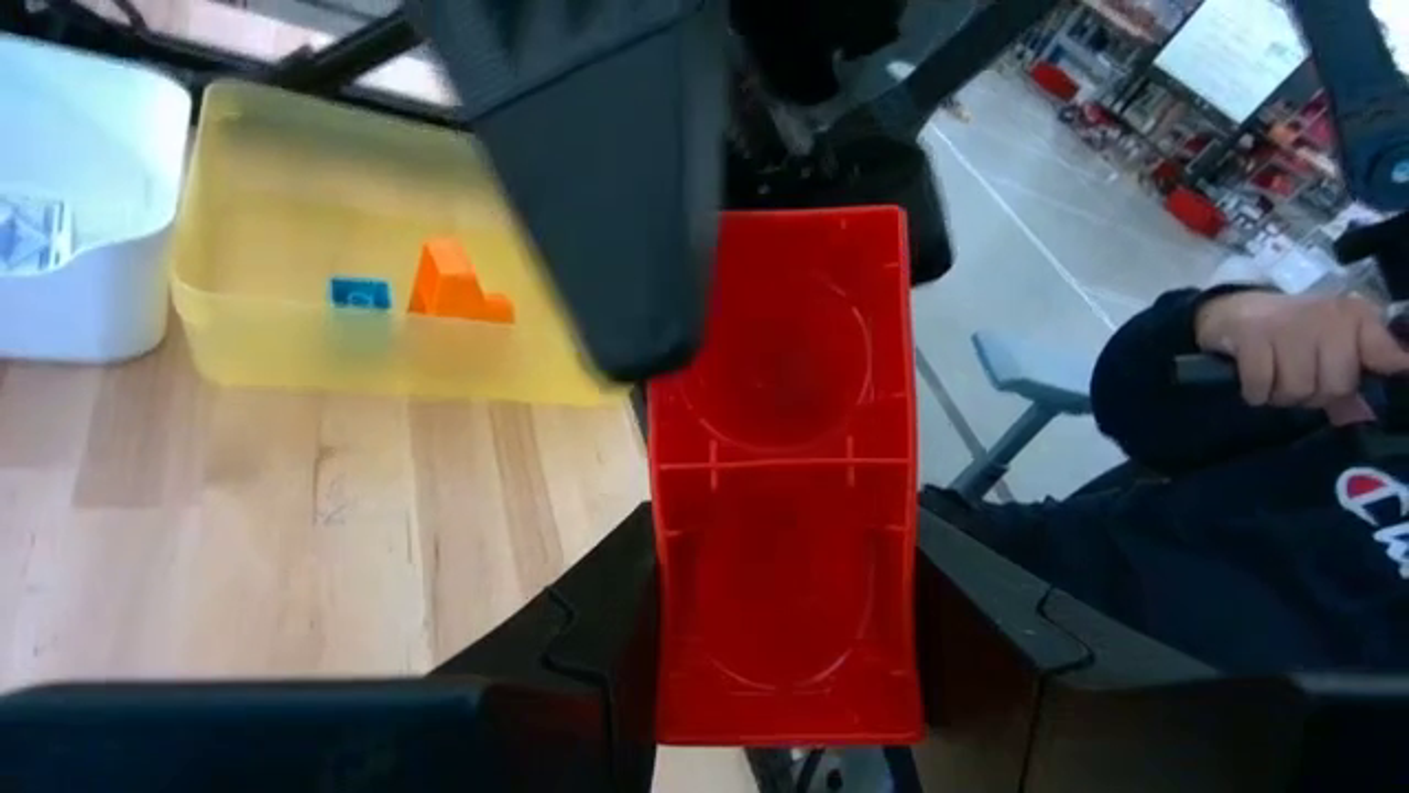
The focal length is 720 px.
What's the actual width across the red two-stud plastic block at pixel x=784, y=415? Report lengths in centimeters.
3.0 centimeters
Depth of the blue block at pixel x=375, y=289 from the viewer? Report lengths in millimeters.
407 millimeters
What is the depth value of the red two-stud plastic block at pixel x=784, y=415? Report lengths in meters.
0.085 meters
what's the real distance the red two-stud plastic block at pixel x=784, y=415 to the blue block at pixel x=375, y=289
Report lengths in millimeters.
386 millimeters
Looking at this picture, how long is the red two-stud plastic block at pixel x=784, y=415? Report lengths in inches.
2.4 inches
